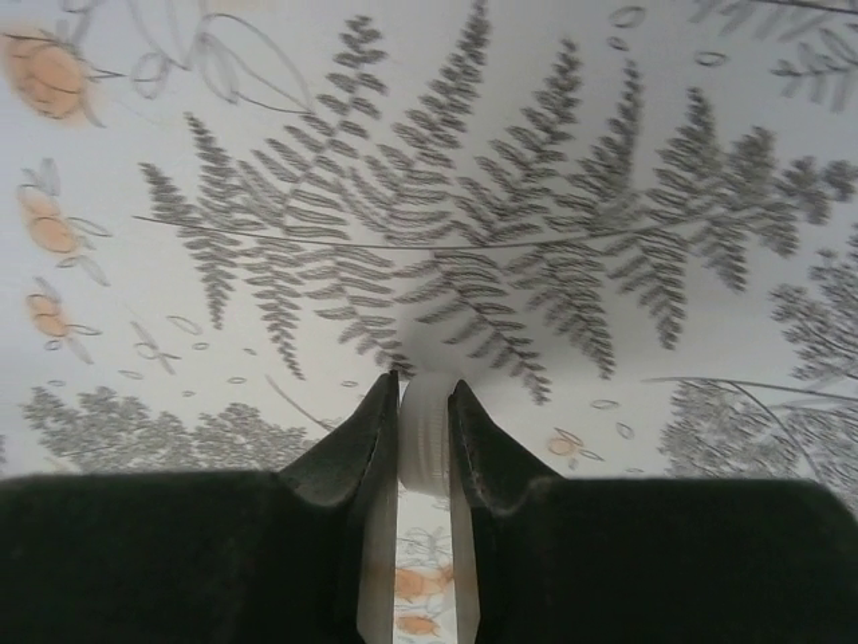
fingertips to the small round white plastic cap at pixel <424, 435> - 14 millimeters
